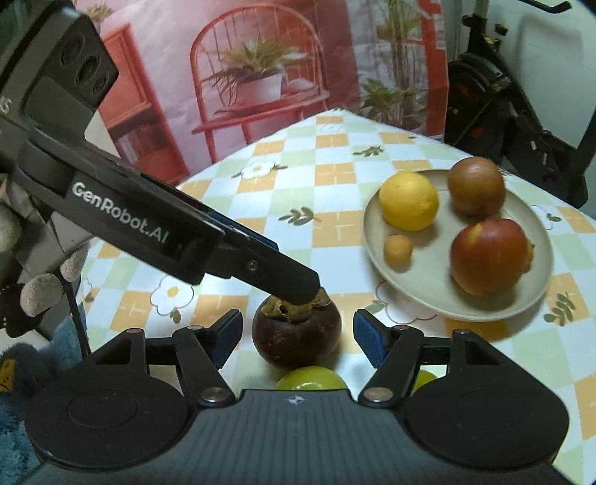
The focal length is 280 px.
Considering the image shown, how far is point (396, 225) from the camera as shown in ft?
0.794

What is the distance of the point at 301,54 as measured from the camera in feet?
2.316

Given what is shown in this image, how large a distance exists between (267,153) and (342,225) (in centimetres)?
22.4

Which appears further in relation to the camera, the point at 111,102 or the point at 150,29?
the point at 111,102

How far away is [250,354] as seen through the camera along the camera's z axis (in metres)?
0.204

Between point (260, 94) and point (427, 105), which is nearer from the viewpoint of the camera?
point (260, 94)

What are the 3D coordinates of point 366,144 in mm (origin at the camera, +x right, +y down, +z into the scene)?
(109, -160, 407)

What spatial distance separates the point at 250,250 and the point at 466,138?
1219 millimetres

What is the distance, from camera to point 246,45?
65.0cm

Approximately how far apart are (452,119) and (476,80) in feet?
0.817

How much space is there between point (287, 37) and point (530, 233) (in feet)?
2.638

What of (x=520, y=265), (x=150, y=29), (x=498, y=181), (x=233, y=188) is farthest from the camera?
(x=150, y=29)

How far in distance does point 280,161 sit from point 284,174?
0.131 ft

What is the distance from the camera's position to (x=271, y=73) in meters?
0.730

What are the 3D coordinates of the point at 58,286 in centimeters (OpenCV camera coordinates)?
(-12.1, 2.0, 10.2)

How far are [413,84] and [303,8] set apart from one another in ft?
1.548

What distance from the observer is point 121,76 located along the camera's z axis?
590 mm

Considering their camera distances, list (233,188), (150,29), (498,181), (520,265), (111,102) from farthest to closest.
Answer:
(111,102)
(150,29)
(233,188)
(498,181)
(520,265)

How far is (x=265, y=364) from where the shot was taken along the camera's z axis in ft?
0.644

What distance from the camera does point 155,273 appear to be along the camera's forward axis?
0.958 feet

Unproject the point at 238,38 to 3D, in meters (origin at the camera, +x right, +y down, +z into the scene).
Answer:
(-0.169, -0.602, 0.628)

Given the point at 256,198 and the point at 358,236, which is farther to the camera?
the point at 256,198

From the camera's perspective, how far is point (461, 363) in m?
0.064
